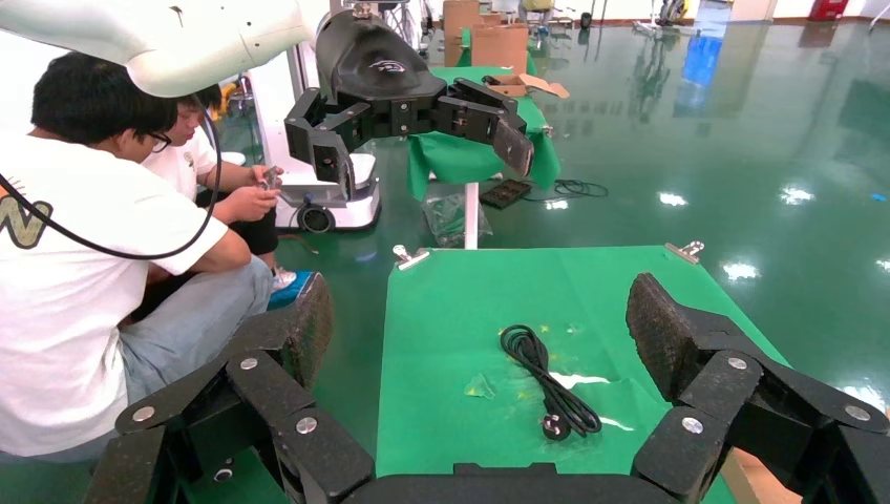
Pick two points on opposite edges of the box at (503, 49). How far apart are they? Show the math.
Actual size: about 29.6 cm
Edges: (471, 49), (527, 49)
Size in the image = 527 - 471 = 56 px
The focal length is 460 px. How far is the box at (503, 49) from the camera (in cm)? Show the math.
Distance from the camera = focal length * actual size / size in the image = 460 * 29.6 / 56 = 243.1 cm
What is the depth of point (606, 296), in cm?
81.0
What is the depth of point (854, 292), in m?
1.903
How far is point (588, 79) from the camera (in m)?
4.139
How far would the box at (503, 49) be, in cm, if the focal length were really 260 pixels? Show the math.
Distance from the camera = focal length * actual size / size in the image = 260 * 29.6 / 56 = 137.4 cm
